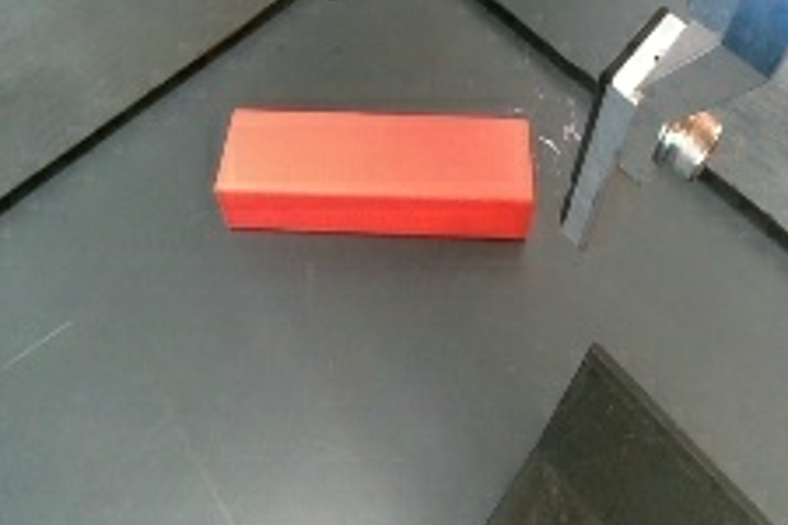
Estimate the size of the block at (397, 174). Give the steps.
Real size ≈ 14.9 cm
Edge pixels: (219, 169), (530, 178)
Size in the image = sqrt((530 - 219)^2 + (178 - 169)^2) = 311 px
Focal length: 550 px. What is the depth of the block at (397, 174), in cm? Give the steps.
Depth = focal length * real size / size in the image = 550 * 14.9 / 311 = 26.4 cm
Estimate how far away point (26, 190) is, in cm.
28.7
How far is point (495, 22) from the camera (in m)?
0.351
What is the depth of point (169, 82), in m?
0.324
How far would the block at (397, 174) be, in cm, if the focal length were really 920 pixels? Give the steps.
Depth = focal length * real size / size in the image = 920 * 14.9 / 311 = 44.1 cm
